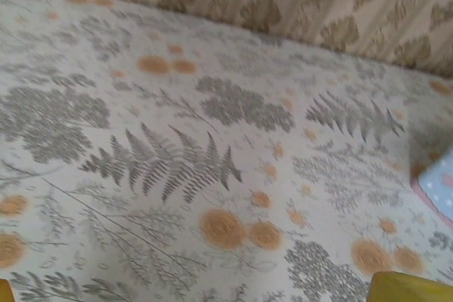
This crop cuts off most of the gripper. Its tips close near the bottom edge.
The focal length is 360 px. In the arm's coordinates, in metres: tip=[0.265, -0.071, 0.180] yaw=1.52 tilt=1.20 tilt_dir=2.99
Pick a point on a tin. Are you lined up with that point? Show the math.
Tin: at (451, 188)
Where the gripper would land if lowered vertically: below the picture
Gap right in the picture ≈ 0.323 m
Gap up in the picture ≈ 0.194 m
Picture right, in the arm's axes = (cos(yaw), sin(yaw)) = (cos(1.52), sin(1.52)) = (0.051, 0.999)
Picture up, in the arm's axes = (-sin(yaw), cos(yaw)) = (-0.999, 0.051)
Move = gap right × picture right + gap up × picture up = 0.323 × (0.051, 0.999) + 0.194 × (-0.999, 0.051) = (-0.177, 0.333) m
Target = tip + move = (0.265, -0.071) + (-0.177, 0.333) = (0.088, 0.262) m
Length of the move = √((-0.177)² + 0.333²) = 0.377 m
Lined up (within 0.02 m)? 0.377 ≥ 0.02, so no
